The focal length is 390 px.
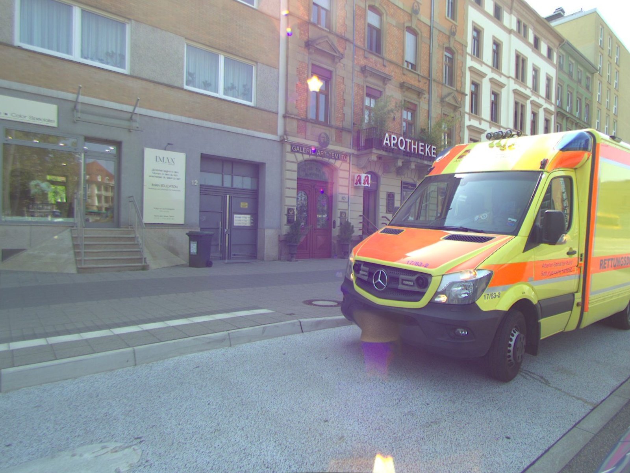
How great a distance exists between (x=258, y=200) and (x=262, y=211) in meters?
0.51

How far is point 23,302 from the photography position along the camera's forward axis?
6.24 metres

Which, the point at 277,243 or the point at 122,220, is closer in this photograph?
the point at 122,220

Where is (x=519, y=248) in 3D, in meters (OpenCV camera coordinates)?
(2.00, 0.11, 3.76)

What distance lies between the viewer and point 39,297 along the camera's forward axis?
665cm

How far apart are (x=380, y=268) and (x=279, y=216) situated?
37.2 ft

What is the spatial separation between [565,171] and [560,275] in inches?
45.2

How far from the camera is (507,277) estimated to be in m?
3.62

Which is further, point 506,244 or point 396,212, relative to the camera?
point 396,212

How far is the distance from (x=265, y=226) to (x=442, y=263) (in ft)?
38.1

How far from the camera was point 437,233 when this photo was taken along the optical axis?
4140 millimetres

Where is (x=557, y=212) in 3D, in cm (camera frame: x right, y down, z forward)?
(241, -23, 380)

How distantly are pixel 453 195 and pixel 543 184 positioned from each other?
1786 millimetres

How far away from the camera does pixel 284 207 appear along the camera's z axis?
15.1 m

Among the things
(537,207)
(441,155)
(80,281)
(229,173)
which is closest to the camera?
(537,207)

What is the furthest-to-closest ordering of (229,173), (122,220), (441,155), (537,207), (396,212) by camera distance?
(229,173), (122,220), (441,155), (396,212), (537,207)

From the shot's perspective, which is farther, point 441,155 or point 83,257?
point 83,257

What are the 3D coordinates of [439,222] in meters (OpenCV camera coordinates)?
(1.42, -0.15, 4.40)

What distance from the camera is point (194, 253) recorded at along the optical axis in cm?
1176

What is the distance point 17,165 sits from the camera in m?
14.8

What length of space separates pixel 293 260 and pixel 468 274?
1148 cm

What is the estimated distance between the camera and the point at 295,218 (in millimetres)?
15373

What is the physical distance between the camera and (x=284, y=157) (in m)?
15.0
